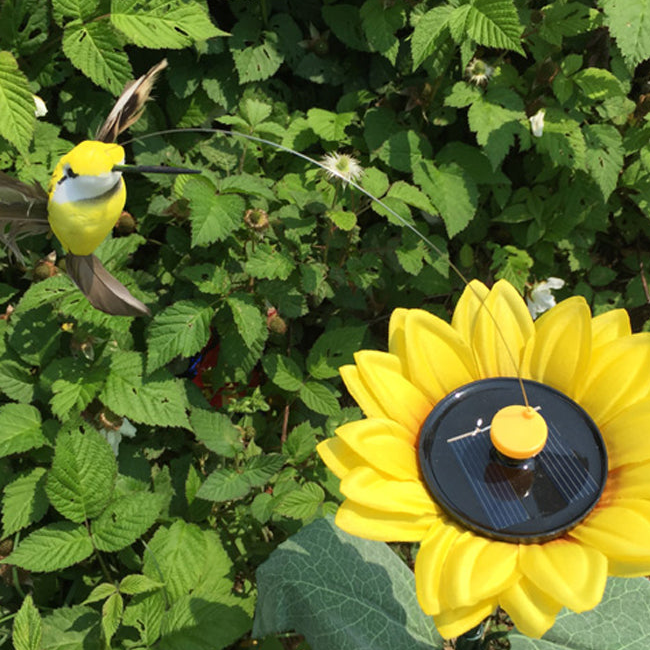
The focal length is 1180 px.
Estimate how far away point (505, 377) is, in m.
0.572
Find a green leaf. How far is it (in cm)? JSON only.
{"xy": [365, 628], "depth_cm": 66.9}
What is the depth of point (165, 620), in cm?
79.6
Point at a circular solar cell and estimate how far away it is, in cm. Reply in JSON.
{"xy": [505, 478], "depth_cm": 53.3}
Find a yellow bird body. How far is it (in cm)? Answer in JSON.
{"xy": [86, 195], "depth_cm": 50.7}
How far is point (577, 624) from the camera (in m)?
0.666
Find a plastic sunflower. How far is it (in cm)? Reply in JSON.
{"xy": [519, 455], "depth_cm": 51.5}
